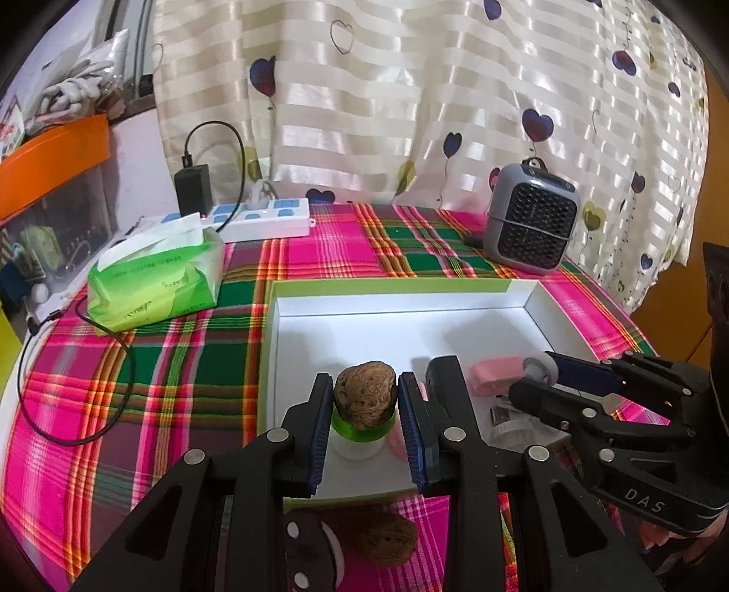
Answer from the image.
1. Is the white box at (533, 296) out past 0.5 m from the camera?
no
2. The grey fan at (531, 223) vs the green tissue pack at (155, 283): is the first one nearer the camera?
no
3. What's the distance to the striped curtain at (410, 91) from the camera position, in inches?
12.5 in
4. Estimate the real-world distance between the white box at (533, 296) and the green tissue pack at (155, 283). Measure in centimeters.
34.9 cm
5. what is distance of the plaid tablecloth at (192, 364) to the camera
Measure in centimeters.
17.2 cm
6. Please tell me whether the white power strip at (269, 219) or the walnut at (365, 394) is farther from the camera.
the white power strip
